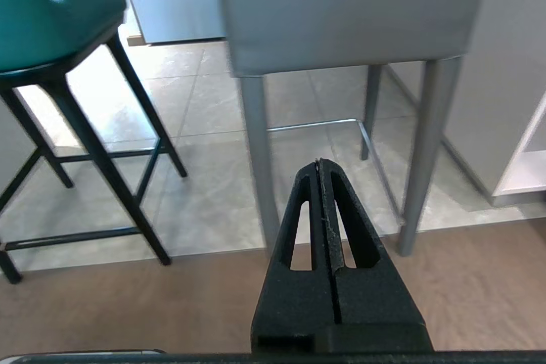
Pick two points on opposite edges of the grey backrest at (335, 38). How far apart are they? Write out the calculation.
Actual span ≈ 39.0 cm
Opposite edges: (227, 38), (468, 38)
Span in the image = 468 − 227 = 241 px
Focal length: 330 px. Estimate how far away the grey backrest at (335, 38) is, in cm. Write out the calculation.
Depth = focal length × actual span ÷ span in the image = 330 × 39.0 ÷ 241 = 53.4 cm
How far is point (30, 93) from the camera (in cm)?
177.7
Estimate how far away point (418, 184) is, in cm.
74.0
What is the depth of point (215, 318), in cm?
81.1
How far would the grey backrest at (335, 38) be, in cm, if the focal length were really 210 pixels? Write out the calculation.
Depth = focal length × actual span ÷ span in the image = 210 × 39.0 ÷ 241 = 34.0 cm
